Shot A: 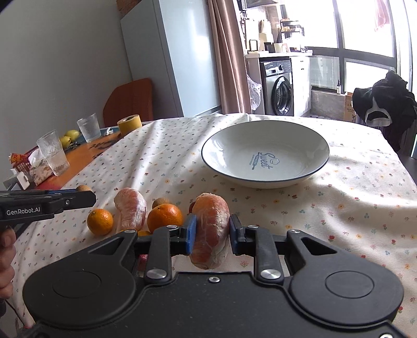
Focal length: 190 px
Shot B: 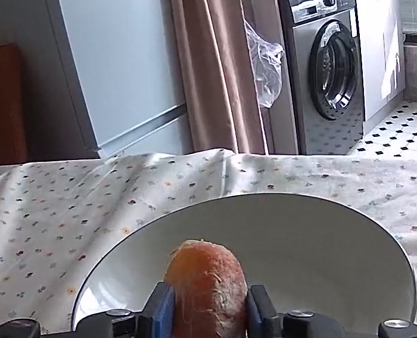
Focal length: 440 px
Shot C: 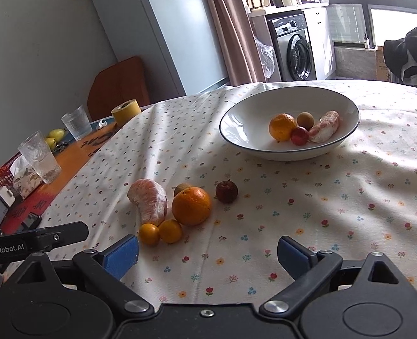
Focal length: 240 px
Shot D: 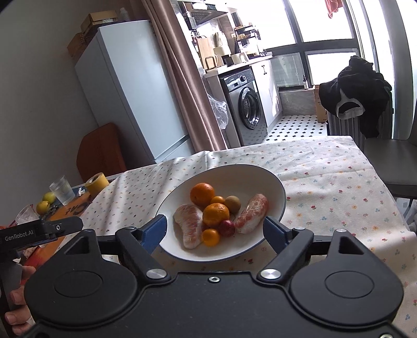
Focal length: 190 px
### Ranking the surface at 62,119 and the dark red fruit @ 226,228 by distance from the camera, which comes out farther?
the surface at 62,119

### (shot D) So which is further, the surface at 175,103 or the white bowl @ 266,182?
the surface at 175,103

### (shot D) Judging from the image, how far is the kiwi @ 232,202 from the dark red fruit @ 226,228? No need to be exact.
2 in

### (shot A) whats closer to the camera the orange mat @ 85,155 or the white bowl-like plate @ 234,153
the white bowl-like plate

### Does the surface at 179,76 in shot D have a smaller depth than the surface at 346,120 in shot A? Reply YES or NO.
YES

